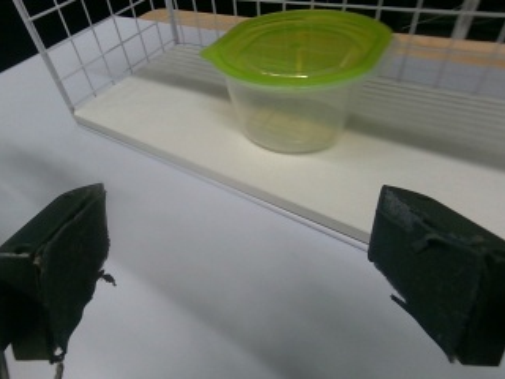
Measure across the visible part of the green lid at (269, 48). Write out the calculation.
True span ≈ 10.6 cm
Edges: (205, 48), (385, 48)
Span in pixels = 385 − 205 = 180 px
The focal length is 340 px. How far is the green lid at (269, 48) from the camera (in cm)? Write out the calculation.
Distance from the camera = focal length × true span ÷ span in pixels = 340 × 10.6 ÷ 180 = 20.0 cm
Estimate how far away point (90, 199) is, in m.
0.083
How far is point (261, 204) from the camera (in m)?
0.223
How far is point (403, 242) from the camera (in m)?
0.081
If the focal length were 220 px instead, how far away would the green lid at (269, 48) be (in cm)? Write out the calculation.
Distance from the camera = focal length × true span ÷ span in pixels = 220 × 10.6 ÷ 180 = 13.0 cm
